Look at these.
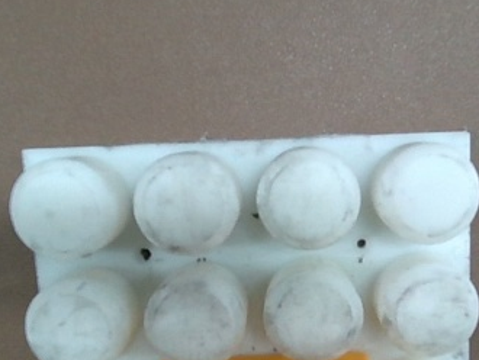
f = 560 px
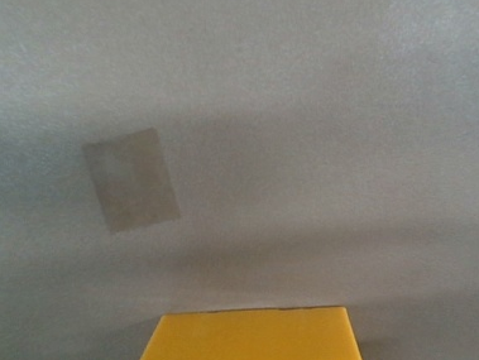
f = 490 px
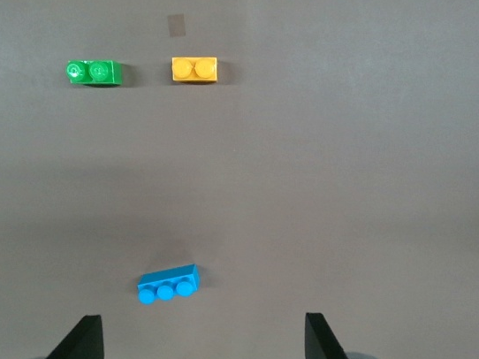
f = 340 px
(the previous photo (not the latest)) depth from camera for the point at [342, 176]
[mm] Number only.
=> 159
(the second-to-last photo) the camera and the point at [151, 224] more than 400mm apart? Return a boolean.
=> false
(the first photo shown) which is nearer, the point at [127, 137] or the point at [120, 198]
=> point at [120, 198]
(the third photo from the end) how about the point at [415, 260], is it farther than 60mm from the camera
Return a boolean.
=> true
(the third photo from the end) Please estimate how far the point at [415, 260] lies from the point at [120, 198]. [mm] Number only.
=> 77
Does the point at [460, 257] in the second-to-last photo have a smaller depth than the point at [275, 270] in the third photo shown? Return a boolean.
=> true
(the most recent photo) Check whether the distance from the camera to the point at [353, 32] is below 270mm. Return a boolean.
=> false
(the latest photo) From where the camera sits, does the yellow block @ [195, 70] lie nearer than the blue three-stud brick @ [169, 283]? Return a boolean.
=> true
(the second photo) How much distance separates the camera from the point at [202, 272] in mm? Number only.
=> 168
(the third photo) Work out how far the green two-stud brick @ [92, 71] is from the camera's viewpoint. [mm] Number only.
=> 471
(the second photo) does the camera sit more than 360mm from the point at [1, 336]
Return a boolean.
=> false
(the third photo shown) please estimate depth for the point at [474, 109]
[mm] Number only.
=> 541
